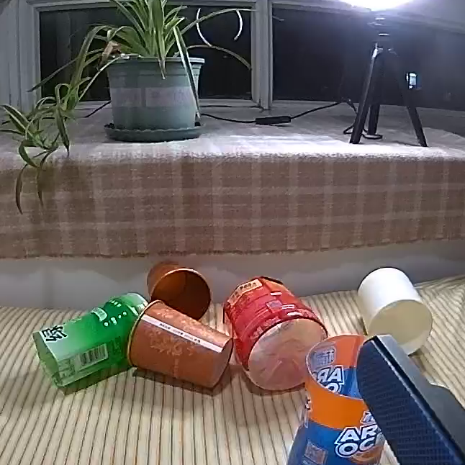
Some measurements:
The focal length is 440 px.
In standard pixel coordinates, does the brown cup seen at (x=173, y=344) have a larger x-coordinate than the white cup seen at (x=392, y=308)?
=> No.
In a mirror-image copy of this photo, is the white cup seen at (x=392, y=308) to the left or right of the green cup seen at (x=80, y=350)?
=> Left.
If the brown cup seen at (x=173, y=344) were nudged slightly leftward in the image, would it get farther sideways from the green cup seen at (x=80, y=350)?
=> No.
